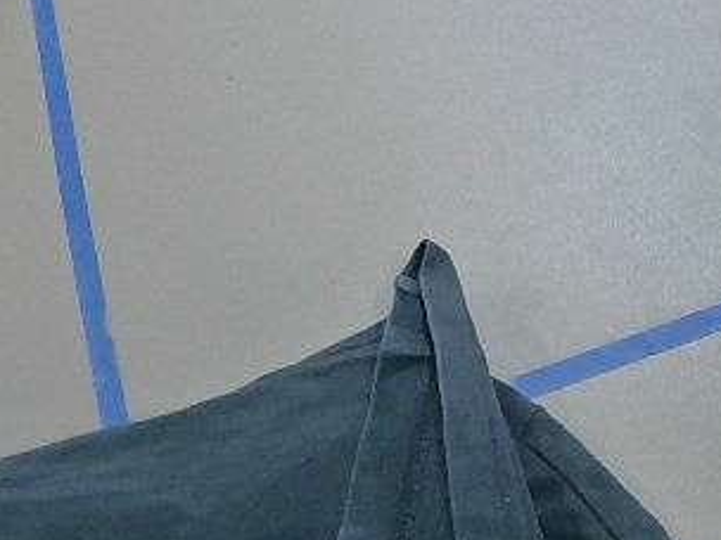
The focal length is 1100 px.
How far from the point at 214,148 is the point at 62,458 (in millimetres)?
144

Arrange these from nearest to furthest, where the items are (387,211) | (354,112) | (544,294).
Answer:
(544,294) → (387,211) → (354,112)

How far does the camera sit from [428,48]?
0.465m

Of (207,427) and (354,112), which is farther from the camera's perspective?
(354,112)

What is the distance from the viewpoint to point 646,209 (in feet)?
1.295

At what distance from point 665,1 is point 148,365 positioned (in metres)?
0.251

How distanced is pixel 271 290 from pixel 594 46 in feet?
0.534

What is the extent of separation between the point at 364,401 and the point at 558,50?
17.2 centimetres

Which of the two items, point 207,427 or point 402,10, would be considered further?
point 402,10

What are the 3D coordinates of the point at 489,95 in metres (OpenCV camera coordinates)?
(0.052, -0.069, 0.443)

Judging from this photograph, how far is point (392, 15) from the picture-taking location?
1.577ft

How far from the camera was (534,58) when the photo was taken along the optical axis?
1.471ft

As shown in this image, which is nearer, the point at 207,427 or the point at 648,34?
the point at 207,427

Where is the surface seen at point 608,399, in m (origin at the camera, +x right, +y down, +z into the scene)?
(0.083, 0.043, 0.359)

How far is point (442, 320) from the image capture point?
37.6cm

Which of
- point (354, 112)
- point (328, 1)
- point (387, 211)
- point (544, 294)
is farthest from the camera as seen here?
point (328, 1)

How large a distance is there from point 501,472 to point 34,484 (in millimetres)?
157

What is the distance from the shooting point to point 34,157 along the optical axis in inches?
19.03

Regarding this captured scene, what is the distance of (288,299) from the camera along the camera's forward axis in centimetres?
41.1

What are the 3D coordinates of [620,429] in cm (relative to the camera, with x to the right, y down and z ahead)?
(8.5, 5.2, 35.1)

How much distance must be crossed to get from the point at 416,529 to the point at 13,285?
198 millimetres

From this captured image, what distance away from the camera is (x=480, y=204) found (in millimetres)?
414

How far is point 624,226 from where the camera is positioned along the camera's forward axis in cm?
39.3
